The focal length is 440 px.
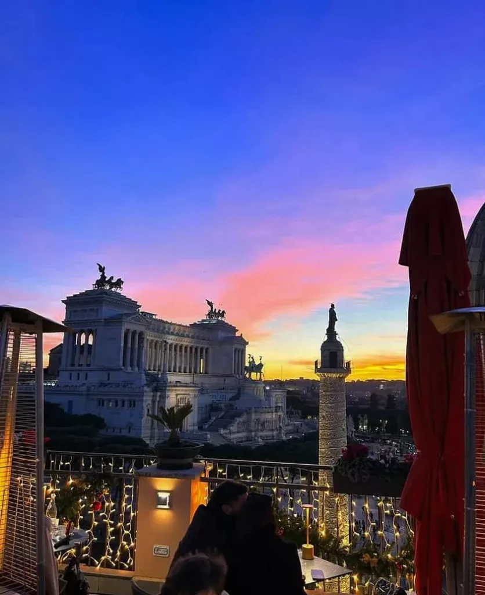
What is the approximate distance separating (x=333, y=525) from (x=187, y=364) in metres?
50.9

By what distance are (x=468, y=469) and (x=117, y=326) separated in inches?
1727

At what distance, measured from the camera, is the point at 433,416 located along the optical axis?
2.97m

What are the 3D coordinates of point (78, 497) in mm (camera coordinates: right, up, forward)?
(-1984, -2411, 5258)

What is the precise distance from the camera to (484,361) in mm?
2430

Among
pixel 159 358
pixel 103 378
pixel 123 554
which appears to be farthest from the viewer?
pixel 159 358

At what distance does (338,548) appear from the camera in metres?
4.38

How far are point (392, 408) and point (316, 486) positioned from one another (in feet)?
155

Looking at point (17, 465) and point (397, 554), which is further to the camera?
point (397, 554)

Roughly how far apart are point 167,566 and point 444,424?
11.0 ft

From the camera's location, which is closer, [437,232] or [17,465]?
[17,465]

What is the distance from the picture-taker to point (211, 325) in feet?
209

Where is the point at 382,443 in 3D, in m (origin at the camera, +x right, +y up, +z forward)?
(9.64, -10.04, 29.98)

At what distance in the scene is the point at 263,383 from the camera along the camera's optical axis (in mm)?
54094

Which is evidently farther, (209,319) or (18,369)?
(209,319)

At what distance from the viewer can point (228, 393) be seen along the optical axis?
4728 cm

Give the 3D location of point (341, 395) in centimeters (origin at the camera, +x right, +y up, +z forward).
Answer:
(299, -295, 1308)

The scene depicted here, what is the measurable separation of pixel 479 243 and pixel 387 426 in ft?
136

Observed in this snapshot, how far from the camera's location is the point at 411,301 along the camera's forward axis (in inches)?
128

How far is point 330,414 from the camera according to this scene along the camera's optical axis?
1257cm

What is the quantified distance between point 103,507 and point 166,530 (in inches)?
98.9

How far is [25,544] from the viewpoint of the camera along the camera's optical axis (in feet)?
8.50

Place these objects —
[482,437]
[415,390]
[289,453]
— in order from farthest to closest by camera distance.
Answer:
1. [289,453]
2. [415,390]
3. [482,437]
